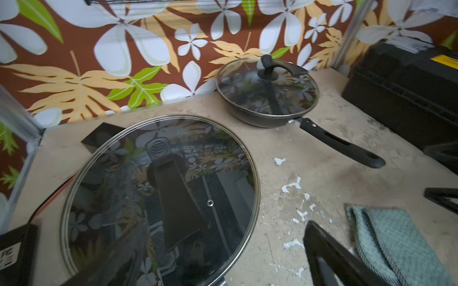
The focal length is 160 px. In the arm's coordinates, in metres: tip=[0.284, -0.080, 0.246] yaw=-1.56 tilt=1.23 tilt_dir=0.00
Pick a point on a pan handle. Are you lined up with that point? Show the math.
Pan handle: pixel (349, 149)
Where the gripper would land if it went straight down: (222, 269)
Error right in the image ≈ 0.236 m
Error up in the image ≈ 0.168 m
Image right, in the arm's axes = (cos(yaw), sin(yaw)) = (cos(-1.56), sin(-1.56)) = (0.011, -1.000)
Image up, in the arm's axes = (-sin(yaw), cos(yaw)) = (1.000, 0.011)
Move = error right × image right + error up × image up = 0.236 × (0.011, -1.000) + 0.168 × (1.000, 0.011) = (0.171, -0.234) m
Goal = tip + move = (0.284, -0.080) + (0.171, -0.234) = (0.455, -0.314) m
Length of the move = √(0.171² + (-0.234)²) = 0.290 m
Lined up (within 0.02 m)? 0.290 ≥ 0.02, so no
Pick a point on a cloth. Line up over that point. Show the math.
Cloth: pixel (393, 249)
Where the gripper would land if it went straight down: (222, 269)
Error right in the image ≈ 0.306 m
Error up in the image ≈ 0.036 m
Image right, in the arm's axes = (cos(yaw), sin(yaw)) = (cos(-1.56), sin(-1.56)) = (0.011, -1.000)
Image up, in the arm's axes = (-sin(yaw), cos(yaw)) = (1.000, 0.011)
Move = error right × image right + error up × image up = 0.306 × (0.011, -1.000) + 0.036 × (1.000, 0.011) = (0.039, -0.306) m
Goal = tip + move = (0.284, -0.080) + (0.039, -0.306) = (0.323, -0.386) m
Length of the move = √(0.039² + (-0.306)²) = 0.308 m
Already lined up (within 0.02 m)? 0.308 ≥ 0.02, so no
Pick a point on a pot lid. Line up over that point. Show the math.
Pot lid: pixel (282, 93)
Where the gripper would land if it went straight down: (222, 269)
Error right in the image ≈ 0.162 m
Error up in the image ≈ 0.376 m
Image right, in the arm's axes = (cos(yaw), sin(yaw)) = (cos(-1.56), sin(-1.56)) = (0.011, -1.000)
Image up, in the arm's axes = (-sin(yaw), cos(yaw)) = (1.000, 0.011)
Move = error right × image right + error up × image up = 0.162 × (0.011, -1.000) + 0.376 × (1.000, 0.011) = (0.378, -0.158) m
Goal = tip + move = (0.284, -0.080) + (0.378, -0.158) = (0.662, -0.238) m
Length of the move = √(0.378² + (-0.158)²) = 0.410 m
Already lined up (within 0.02 m)? 0.410 ≥ 0.02, so no
